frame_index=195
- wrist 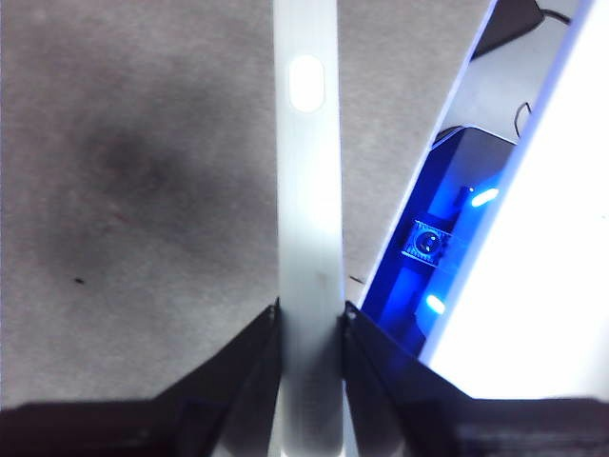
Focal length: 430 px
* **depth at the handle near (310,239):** 12 cm
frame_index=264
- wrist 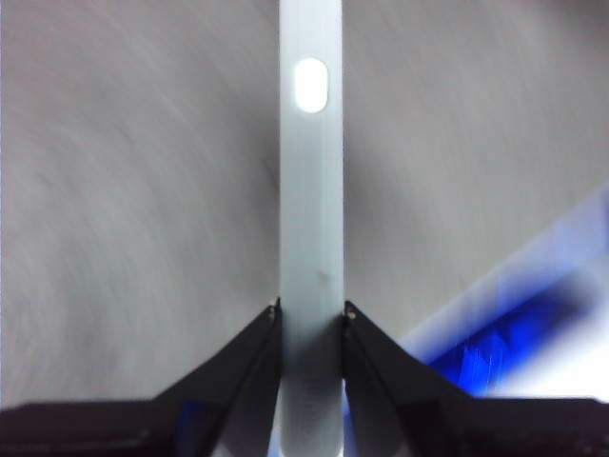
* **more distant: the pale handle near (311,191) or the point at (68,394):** The point at (68,394)
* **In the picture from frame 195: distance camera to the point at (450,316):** 25 cm
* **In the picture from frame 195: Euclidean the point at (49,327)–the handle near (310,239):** 21 cm
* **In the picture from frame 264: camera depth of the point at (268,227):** 31 cm
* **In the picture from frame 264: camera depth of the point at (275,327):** 11 cm
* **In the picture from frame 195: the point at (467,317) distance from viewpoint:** 25 cm
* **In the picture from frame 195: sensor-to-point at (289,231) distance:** 12 cm
